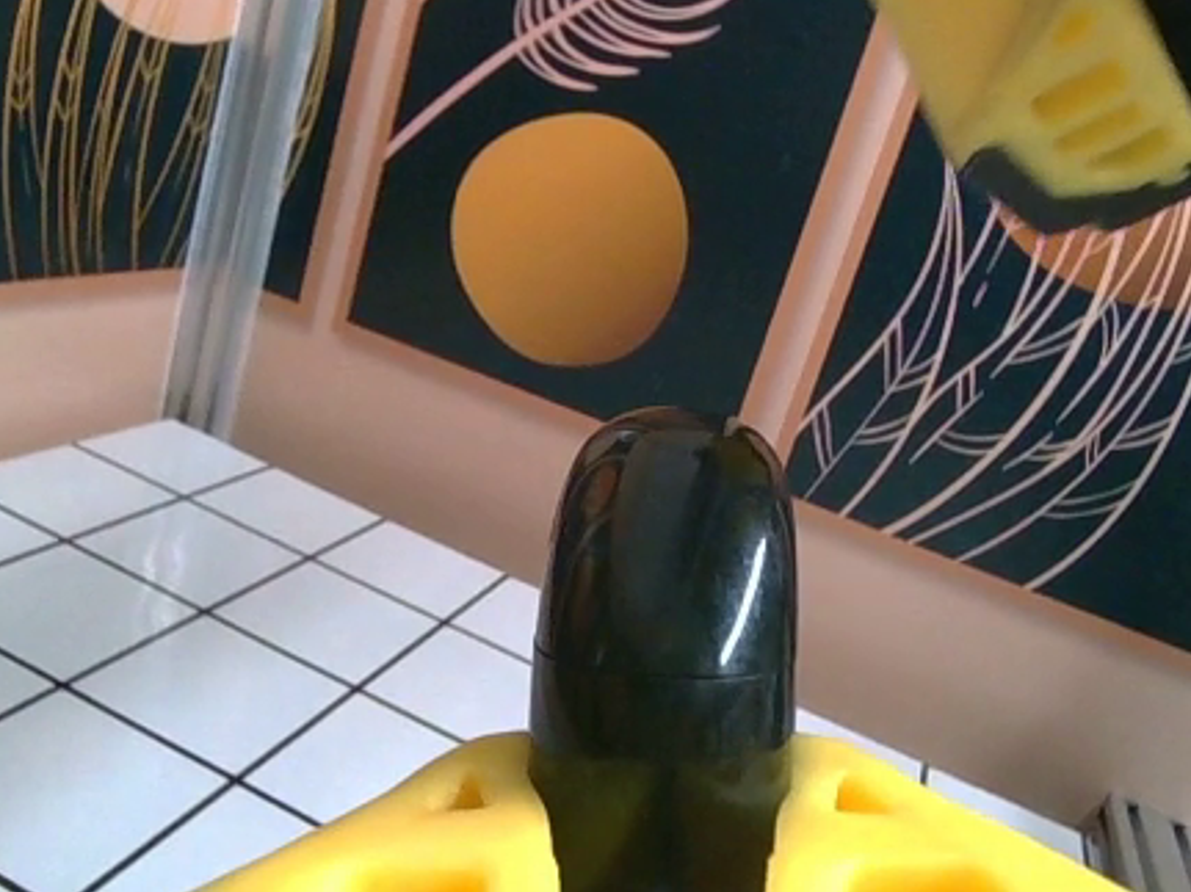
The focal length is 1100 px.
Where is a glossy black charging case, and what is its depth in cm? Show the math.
Position in the image: (661, 686)
Opposite edges: (531, 697), (793, 705)
Size in the image = √((793 − 531)² + (705 − 697)²) = 262 px
Real size ≈ 2.0 cm
Distance = focal length × real size ÷ size in the image = 1100 × 2.0 ÷ 262 = 8.4 cm
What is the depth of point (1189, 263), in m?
0.66
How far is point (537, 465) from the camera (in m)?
0.81
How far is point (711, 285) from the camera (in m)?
0.75
